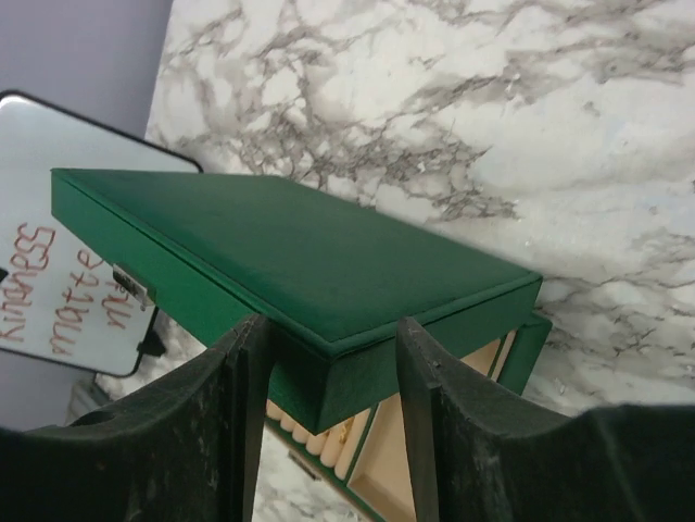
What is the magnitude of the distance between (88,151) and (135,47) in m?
0.281

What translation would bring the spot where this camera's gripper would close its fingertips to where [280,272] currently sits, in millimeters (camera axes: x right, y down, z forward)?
(-21, -15, 31)

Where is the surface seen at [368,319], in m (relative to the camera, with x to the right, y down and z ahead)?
(0.007, 0.020, 0.159)

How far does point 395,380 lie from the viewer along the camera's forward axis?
0.165 m

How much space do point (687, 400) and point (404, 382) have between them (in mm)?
236

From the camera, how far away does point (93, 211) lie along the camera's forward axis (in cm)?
22.9

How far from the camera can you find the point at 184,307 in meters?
0.182

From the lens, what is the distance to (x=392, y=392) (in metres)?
0.166

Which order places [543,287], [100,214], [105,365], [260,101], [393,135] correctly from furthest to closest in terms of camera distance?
1. [105,365]
2. [260,101]
3. [393,135]
4. [543,287]
5. [100,214]

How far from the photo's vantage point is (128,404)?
79 mm

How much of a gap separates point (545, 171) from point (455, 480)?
29.9cm

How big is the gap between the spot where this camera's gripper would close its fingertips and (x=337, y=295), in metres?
0.025

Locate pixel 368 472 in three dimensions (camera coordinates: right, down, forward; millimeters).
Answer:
(15, 152, 337)

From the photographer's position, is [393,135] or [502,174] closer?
[502,174]

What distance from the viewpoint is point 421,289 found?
198mm

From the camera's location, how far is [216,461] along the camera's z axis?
8.6cm

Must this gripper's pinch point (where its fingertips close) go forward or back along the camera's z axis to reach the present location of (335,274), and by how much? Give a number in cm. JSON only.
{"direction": "forward", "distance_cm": 4.4}

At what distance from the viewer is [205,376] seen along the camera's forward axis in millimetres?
92

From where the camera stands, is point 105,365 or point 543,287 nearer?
point 543,287

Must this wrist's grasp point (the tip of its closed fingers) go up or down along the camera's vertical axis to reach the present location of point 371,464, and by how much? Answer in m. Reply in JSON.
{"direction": "down", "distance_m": 0.126}

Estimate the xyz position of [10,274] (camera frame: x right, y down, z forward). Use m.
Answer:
(-0.376, 0.015, 0.522)

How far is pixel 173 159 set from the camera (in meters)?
0.515

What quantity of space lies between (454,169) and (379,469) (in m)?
0.229

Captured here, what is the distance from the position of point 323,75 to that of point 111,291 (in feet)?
1.141

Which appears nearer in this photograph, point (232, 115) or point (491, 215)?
point (491, 215)

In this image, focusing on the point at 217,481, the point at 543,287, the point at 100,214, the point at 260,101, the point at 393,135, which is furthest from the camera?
the point at 260,101

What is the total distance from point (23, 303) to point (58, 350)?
0.230 feet
